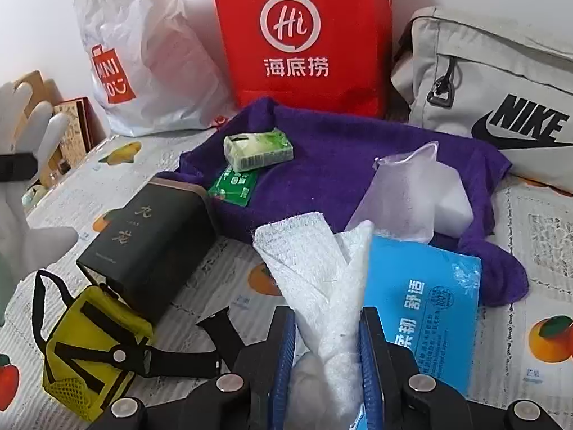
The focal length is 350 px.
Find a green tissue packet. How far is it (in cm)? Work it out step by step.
Pixel: (257, 144)
Edge pixels: (225, 156), (291, 144)
Span in the image = sqrt((291 - 225)^2 + (156 - 144)^2) = 67 px
Actual span ≈ 7.9 cm
Distance = focal length * actual span / span in the image = 350 * 7.9 / 67 = 41.3 cm
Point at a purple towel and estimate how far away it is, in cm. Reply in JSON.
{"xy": [347, 161], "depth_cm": 41.5}
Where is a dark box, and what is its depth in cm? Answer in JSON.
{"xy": [150, 239], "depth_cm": 25.5}
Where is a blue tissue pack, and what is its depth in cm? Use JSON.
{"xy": [431, 307], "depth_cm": 20.1}
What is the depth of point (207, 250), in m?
0.321
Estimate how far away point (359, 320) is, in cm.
11.3
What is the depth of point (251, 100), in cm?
50.1
